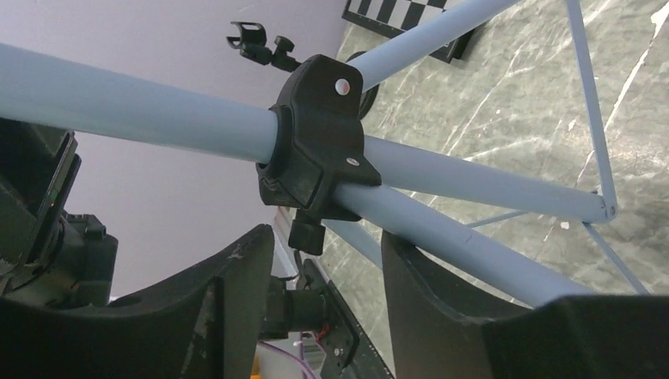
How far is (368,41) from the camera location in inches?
23.35

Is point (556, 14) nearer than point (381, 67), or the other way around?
point (381, 67)

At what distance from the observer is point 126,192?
678mm

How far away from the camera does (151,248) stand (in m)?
0.740

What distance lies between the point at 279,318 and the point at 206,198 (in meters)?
0.331

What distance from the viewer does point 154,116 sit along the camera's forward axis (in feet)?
0.340

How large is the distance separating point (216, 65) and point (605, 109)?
0.579 meters

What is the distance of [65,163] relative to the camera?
0.495 feet

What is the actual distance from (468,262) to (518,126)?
273mm

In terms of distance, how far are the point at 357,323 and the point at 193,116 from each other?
1.517 ft

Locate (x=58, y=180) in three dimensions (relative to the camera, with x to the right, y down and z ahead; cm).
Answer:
(-10.8, -0.3, 14.6)

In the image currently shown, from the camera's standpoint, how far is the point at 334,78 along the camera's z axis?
13.4cm

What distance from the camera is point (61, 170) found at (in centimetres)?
14.8

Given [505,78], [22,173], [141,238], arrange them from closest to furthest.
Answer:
1. [22,173]
2. [505,78]
3. [141,238]

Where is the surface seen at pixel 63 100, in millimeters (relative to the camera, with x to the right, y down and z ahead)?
(-69, -23, 95)

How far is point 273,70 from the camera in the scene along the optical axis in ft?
2.281

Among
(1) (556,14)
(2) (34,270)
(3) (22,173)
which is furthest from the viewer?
(1) (556,14)

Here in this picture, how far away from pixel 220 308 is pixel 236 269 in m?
0.013

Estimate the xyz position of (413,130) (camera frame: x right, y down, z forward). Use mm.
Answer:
(100, -75, 471)

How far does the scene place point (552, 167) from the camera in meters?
0.307

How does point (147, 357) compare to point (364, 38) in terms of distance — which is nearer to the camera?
point (147, 357)

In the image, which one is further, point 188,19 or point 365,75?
point 188,19

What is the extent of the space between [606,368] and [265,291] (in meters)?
0.114
